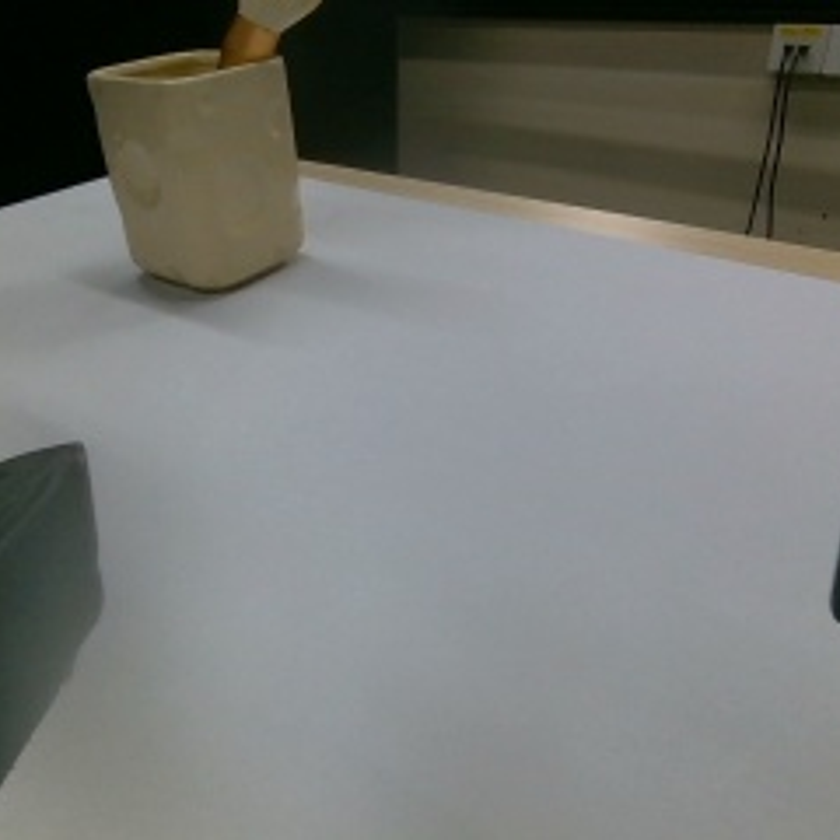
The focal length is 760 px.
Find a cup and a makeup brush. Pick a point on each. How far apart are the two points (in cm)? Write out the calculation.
Cup: pixel (190, 117), depth: about 35.7 cm
Makeup brush: pixel (250, 50), depth: about 37.7 cm
Offset across the image: about 4.8 cm
Depth offset = 37.7 - 35.7 = 2.0 cm
Total distance = sqrt(offset across the image^2 + depth offset^2) = sqrt(4.8^2 + 2.0^2) = 5.2 cm
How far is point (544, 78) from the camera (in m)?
1.522
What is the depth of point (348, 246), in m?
0.458
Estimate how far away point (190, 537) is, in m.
0.243
